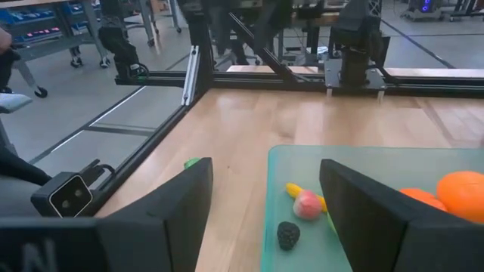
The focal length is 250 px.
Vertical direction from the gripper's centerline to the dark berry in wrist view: down
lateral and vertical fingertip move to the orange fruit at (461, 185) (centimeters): right: 21.3, down: 8.0
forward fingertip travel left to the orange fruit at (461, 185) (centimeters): 11.7
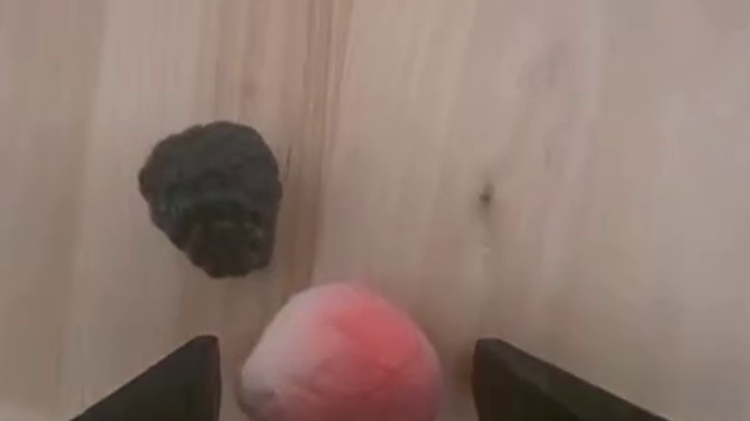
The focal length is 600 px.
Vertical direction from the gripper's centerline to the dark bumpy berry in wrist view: up
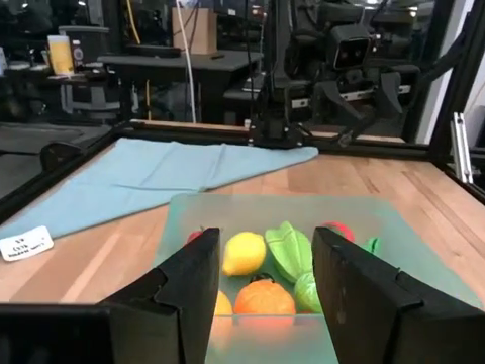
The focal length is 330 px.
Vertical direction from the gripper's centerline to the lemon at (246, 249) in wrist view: down
